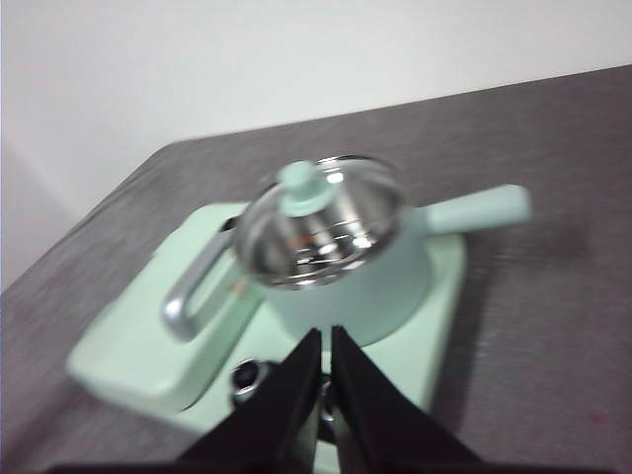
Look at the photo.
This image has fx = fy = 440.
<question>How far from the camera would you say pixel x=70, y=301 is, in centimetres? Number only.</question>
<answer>70.1</answer>
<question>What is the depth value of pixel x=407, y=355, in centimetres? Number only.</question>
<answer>34.1</answer>
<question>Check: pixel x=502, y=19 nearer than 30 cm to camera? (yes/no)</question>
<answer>No</answer>
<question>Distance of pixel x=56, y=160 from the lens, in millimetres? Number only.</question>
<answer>1369</answer>
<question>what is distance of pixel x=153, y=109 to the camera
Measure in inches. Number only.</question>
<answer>41.3</answer>
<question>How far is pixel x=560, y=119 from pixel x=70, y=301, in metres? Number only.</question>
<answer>0.757</answer>
